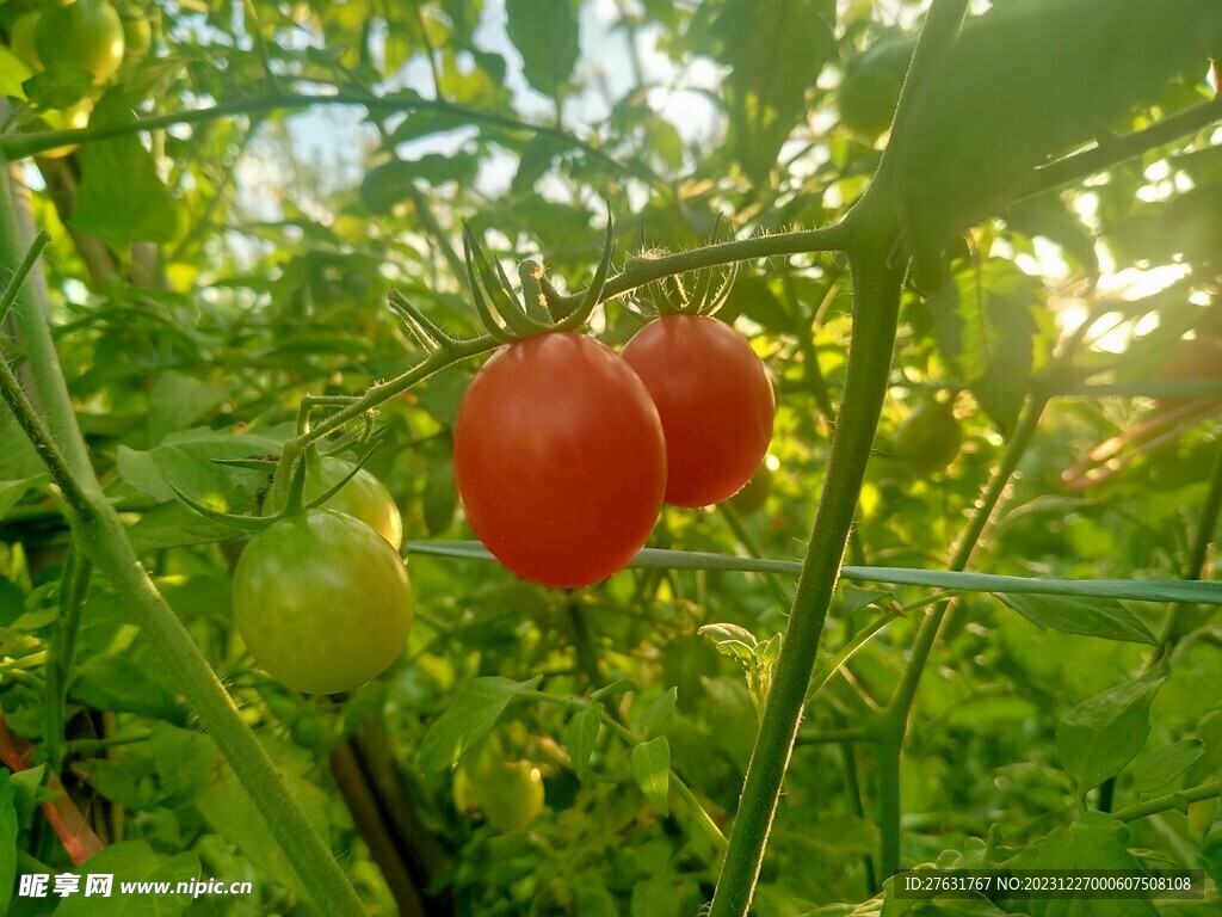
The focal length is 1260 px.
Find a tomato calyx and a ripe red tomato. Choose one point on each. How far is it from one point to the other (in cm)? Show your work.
Tomato calyx: pixel (532, 296), depth ≈ 19.0 cm
Ripe red tomato: pixel (560, 460), depth ≈ 18.2 cm
Offset across the image ≈ 2.5 cm
Depth offset = 19.0 − 18.2 = 0.8 cm
Distance = √(offset across the image² + depth offset²) = √(2.5² + 0.8²) = 2.6 cm
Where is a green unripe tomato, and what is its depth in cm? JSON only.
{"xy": [321, 601], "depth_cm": 18.6}
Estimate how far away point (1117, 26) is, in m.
0.137
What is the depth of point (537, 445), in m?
0.182
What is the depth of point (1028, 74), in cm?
13.9
